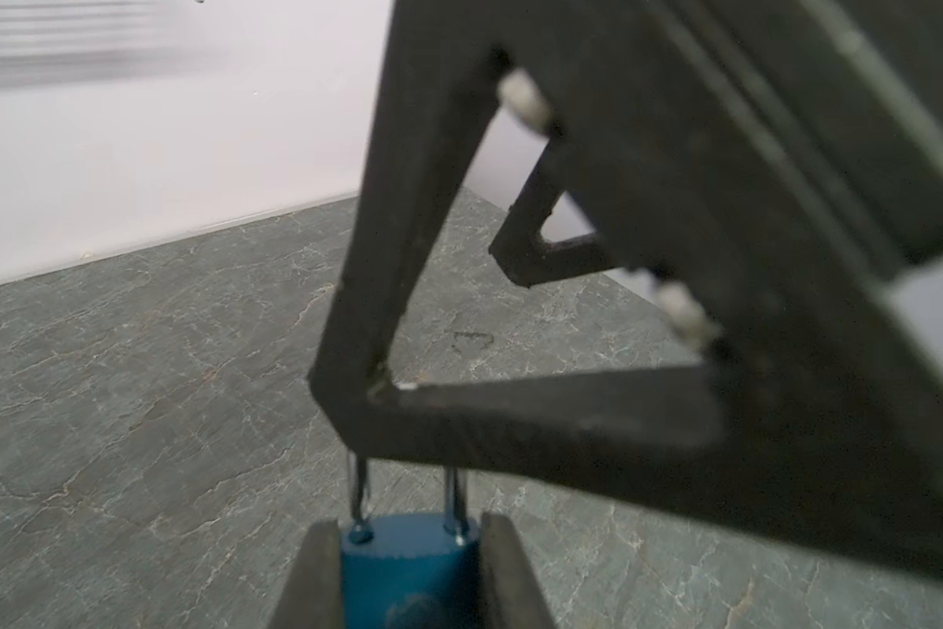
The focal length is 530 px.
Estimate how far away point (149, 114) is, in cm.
56.6
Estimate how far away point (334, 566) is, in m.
0.080
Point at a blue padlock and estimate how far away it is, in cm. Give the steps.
Position in the image: (406, 604)
Opposite edges: (342, 571), (478, 571)
Size in the image = 478 − 342 = 136 px
Real size ≈ 2.1 cm
Distance = focal length × real size ÷ size in the image = 530 × 2.1 ÷ 136 = 8.2 cm
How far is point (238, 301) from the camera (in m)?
0.531
